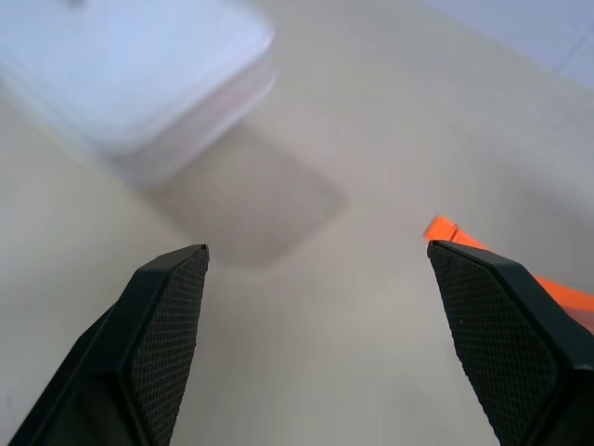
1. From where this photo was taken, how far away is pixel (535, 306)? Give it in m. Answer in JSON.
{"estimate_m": 0.063}
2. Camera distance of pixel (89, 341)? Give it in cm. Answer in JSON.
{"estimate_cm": 5.9}
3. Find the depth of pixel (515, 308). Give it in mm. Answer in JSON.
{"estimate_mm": 64}
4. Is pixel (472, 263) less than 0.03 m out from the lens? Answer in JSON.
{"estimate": false}
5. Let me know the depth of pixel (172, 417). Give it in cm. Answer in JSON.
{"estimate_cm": 7.1}
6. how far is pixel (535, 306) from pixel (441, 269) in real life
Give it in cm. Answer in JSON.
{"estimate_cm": 3.3}
